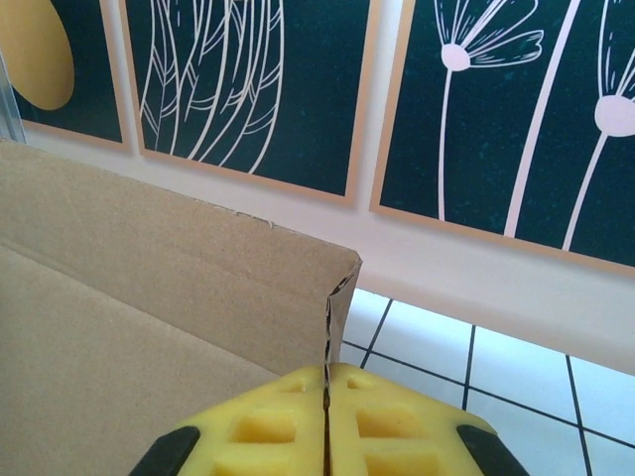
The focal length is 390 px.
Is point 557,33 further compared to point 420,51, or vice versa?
point 420,51

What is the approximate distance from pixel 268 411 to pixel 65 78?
2.175 ft

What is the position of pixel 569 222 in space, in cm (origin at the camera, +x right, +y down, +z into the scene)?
(25.2, -1.9, 38.8)

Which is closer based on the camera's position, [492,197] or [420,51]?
[420,51]

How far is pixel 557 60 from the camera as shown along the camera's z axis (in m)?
0.336

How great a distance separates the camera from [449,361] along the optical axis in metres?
0.406

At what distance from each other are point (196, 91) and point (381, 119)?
0.238m

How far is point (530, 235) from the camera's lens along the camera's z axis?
40.8 centimetres

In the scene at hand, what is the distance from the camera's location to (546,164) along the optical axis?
37.4 cm

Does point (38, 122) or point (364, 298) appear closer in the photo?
point (364, 298)

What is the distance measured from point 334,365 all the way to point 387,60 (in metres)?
0.372

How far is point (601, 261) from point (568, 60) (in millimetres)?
198

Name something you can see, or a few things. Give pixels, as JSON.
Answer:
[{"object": "back wall", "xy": [170, 258]}]

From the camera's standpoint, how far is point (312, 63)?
419 millimetres

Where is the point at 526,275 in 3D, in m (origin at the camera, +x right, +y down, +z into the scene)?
(0.229, 0.036, 0.427)

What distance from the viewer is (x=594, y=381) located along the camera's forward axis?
398mm

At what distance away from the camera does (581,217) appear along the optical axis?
0.382 meters

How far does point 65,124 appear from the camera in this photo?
603 mm
